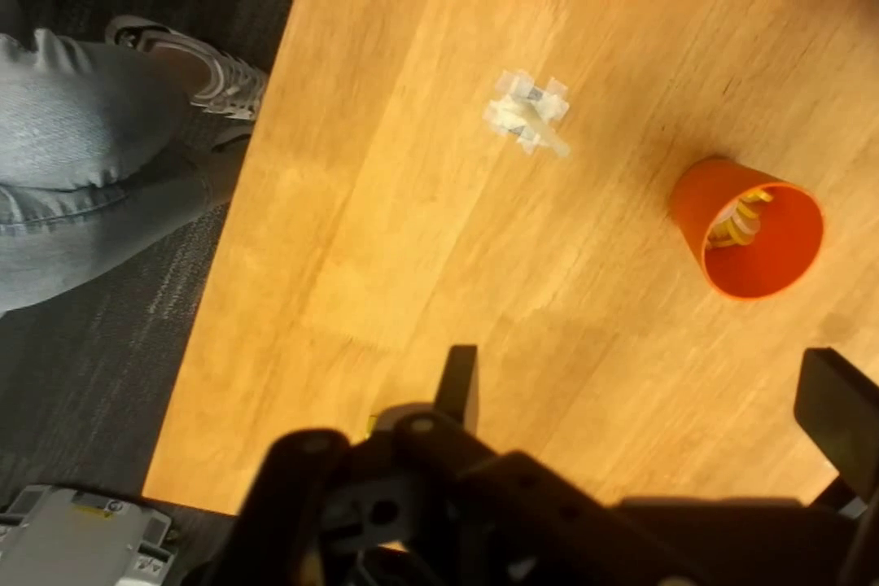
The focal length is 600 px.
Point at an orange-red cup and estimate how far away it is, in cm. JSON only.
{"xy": [789, 237], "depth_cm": 38.2}
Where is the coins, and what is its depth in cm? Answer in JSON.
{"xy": [740, 225], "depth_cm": 39.9}
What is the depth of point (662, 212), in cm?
42.9
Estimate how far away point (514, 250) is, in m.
0.430
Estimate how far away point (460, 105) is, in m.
0.374
